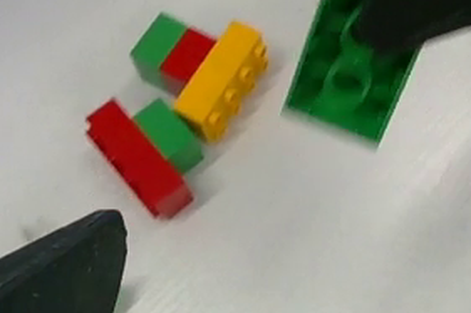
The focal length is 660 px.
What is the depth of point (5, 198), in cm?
35.8
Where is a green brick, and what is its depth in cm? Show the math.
Location: (165, 129)
Endpoints: (146, 107), (196, 163)
Span in pixels = √((196 − 146)² + (163 − 107)²) = 75 px
Actual span ≈ 4.0 cm
Distance from the camera = focal length × actual span ÷ span in pixels = 660 × 4.0 ÷ 75 = 35.2 cm
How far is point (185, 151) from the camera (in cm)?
34.5
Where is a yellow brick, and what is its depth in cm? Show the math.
Location: (228, 74)
Endpoints: (194, 126), (255, 30)
Span in pixels = √((255 − 194)² + (126 − 30)²) = 114 px
Actual span ≈ 6.5 cm
Distance from the camera = focal length × actual span ÷ span in pixels = 660 × 6.5 ÷ 114 = 37.6 cm
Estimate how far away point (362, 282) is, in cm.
34.8
